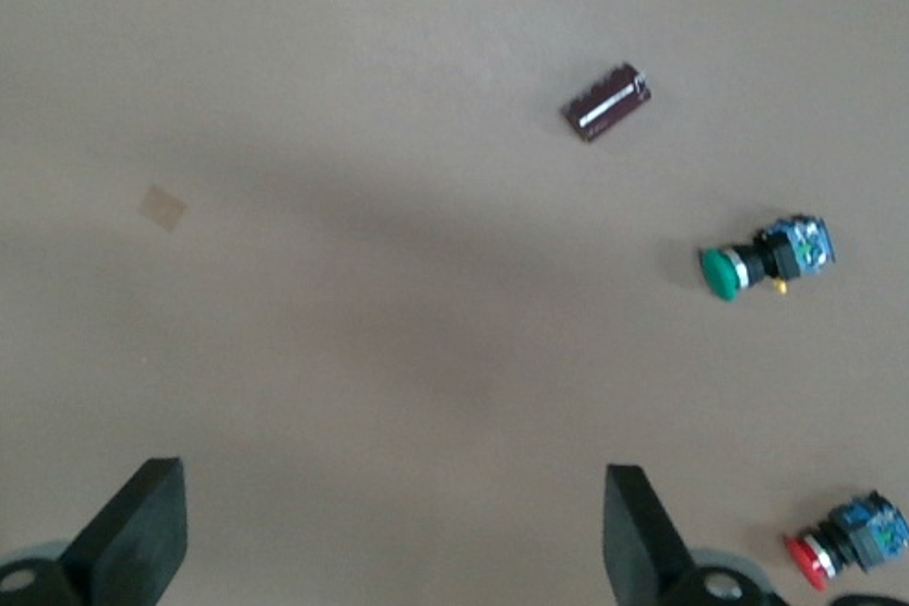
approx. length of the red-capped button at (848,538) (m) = 0.081
